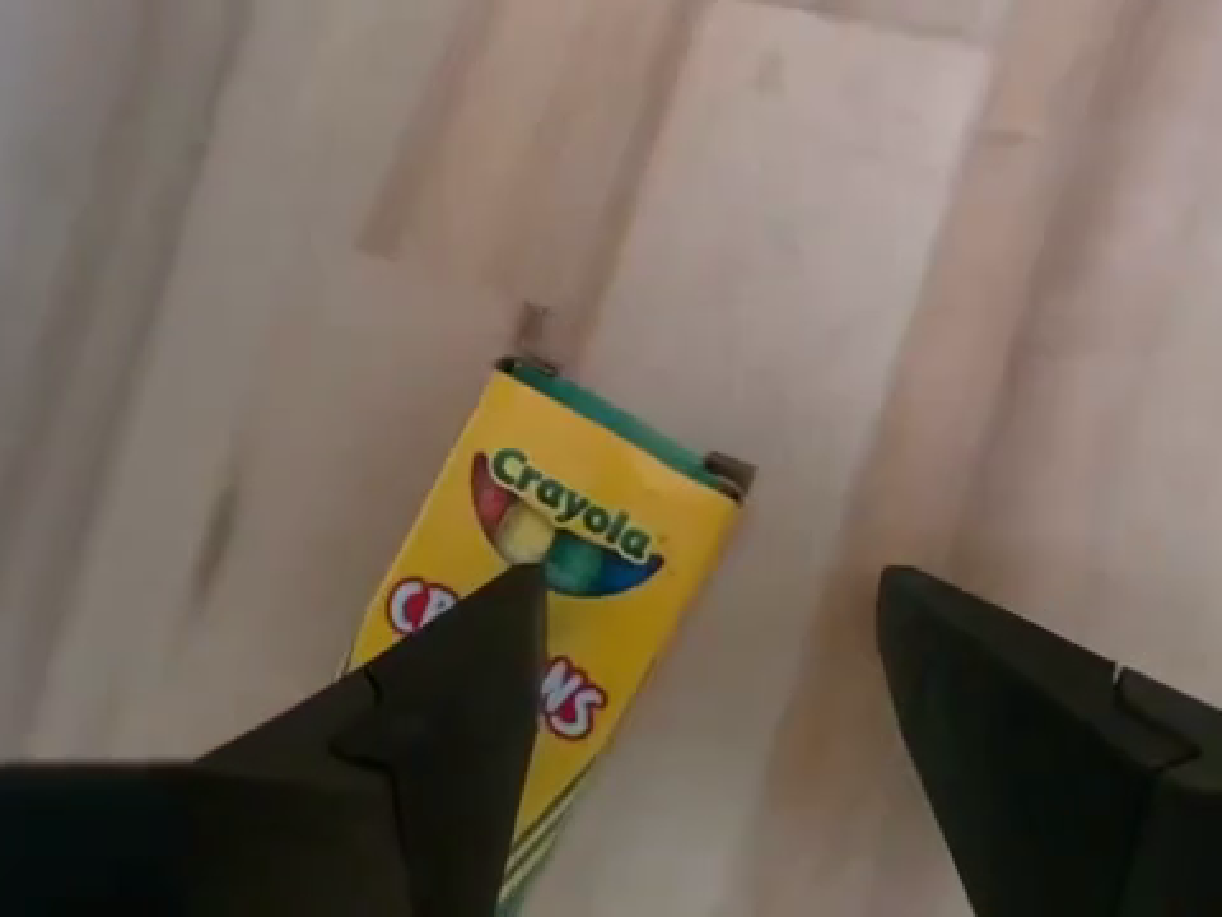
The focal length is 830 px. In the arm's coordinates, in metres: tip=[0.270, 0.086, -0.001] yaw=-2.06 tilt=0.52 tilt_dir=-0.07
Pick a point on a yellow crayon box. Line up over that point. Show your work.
Yellow crayon box: pixel (563, 546)
Spot straight below the gripper: (727, 607)
Offset right in the image ≈ -0.018 m
Offset up in the image ≈ 0.008 m
Image right, in the arm's axes = (cos(yaw), sin(yaw)) = (cos(-2.06), sin(-2.06)) = (-0.470, -0.883)
Image up, in the arm's axes = (-sin(yaw), cos(yaw)) = (0.883, -0.470)
Move = offset right · image right + offset up · image up = -0.018 · (-0.470, -0.883) + 0.008 · (0.883, -0.470) = (0.016, 0.012) m
Goal = tip + move = (0.270, 0.086) + (0.016, 0.012) = (0.286, 0.098) m
Length of the move = √(0.016² + 0.012²) = 0.02000 m
Lined up to begin with (within 0.02 m)? 0.02000 ≥ 0.02, so no
